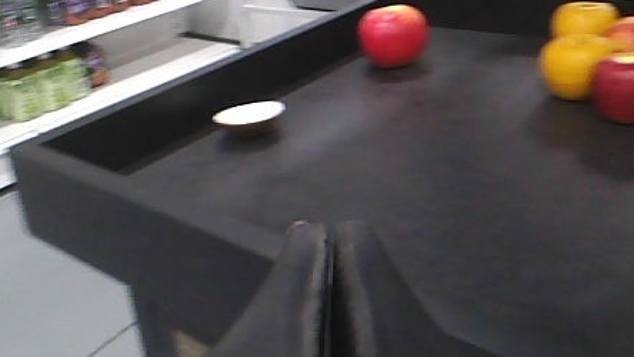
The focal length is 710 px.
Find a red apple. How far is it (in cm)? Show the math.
Location: (629, 86)
Opposite edges: (631, 53), (631, 123)
Size in pixels = 123 − 53 = 70 px
Actual size ≈ 7.7 cm
Depth = focal length × actual size / size in pixels = 710 × 7.7 / 70 = 78.1 cm
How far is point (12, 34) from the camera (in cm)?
250.4
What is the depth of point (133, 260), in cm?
61.7
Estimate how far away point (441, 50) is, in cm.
107.1
